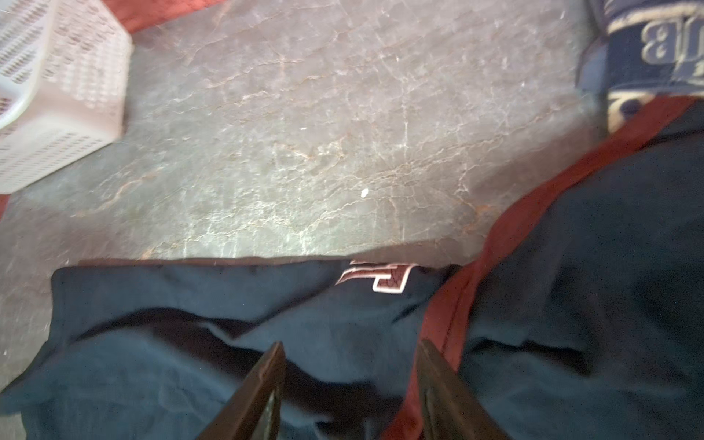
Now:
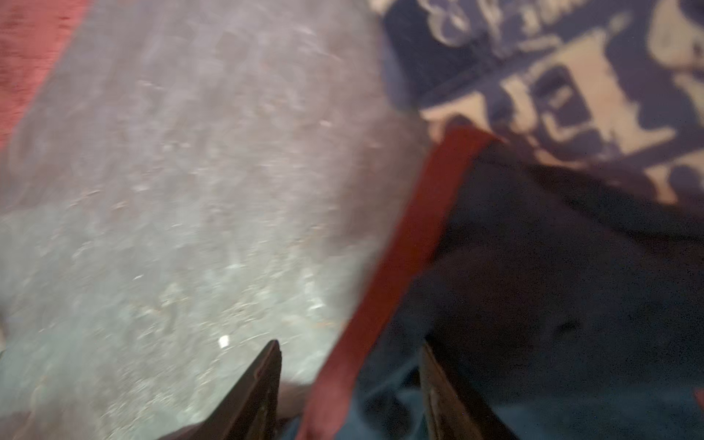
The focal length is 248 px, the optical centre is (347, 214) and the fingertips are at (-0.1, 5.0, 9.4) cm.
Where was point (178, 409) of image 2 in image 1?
[290, 230]
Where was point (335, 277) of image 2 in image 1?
[486, 175]
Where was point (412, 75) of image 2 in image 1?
[617, 70]
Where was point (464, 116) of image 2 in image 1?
[638, 101]
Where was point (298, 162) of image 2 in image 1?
[491, 99]
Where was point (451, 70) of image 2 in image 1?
[643, 76]
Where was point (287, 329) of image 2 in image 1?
[429, 198]
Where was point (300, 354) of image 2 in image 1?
[432, 217]
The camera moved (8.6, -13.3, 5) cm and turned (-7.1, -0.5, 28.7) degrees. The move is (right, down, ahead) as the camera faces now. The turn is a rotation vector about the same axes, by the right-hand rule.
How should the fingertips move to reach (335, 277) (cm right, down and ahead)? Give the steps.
Match in image 1: (486, 175)
Lens distortion: small
Corrected for the turn = (486, 175) rotated by (7.1, 0.5, -28.7) degrees = (450, 77)
Parallax in y = 77 - 277 = -200 px
Pixels from centre = 77 - 214 = -137 px
Depth = (focal length * move down - pixels from centre * move ahead) / parallax = (248 * (-13.3) - (-137) * 5) / (-200) = (-3298.4 - (-685)) / (-200) = -2613.4 / (-200) = 13.1 cm
Right of the camera ~ -0.6 cm
Down from the camera ~ 3.1 cm
From the fingertips = (right, down, depth) - fingertips = (-0.6, 3.1, 13.1) - (-0.1, 5.0, 9.4) = (-0.5, -1.9, 3.7) cm
Between the fingers? no
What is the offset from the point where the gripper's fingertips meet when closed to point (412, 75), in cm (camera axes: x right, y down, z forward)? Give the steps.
Match in image 1: (617, 70)
Lens distortion: small
Corrected for the turn = (617, 70) rotated by (7.1, 0.5, -28.7) degrees = (531, -108)
Parallax in y = -108 - 75 = -183 px
Pixels from centre = -108 - 214 = -322 px
Depth = (focal length * move down - pixels from centre * move ahead) / parallax = (248 * (-13.3) - (-322) * 5) / (-183) = (-3298.4 - (-1610)) / (-183) = -1688.4 / (-183) = 9.2 cm
Right of the camera ~ 2.4 cm
Down from the camera ~ -4.8 cm
From the fingertips = (right, down, depth) - fingertips = (2.4, -4.8, 9.2) - (-0.1, 5.0, 9.4) = (2.5, -9.8, -0.2) cm
Between the fingers? no
